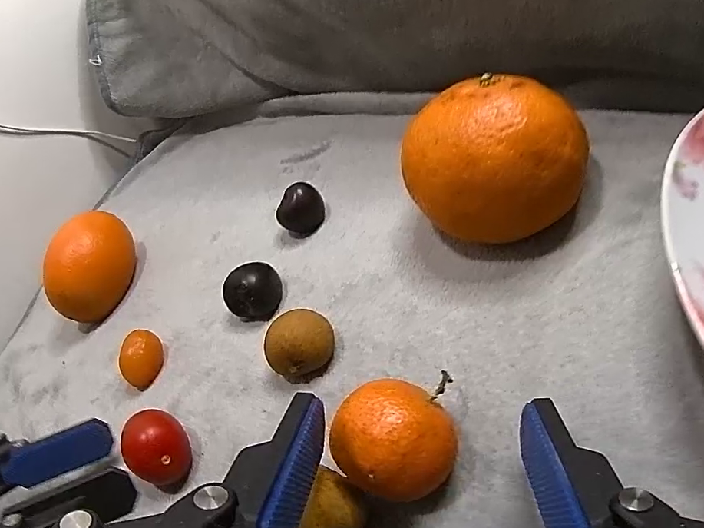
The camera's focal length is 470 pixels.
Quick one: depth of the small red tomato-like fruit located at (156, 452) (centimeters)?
Estimated at 15.4 cm.
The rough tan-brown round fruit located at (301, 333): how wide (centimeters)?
Best guess: 2.7 cm.
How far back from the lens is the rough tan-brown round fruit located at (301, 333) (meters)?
0.168 m.
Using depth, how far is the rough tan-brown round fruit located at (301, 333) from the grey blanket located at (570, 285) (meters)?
They're about 0.098 m apart.
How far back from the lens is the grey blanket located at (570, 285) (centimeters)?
Estimated at 16.3 cm.
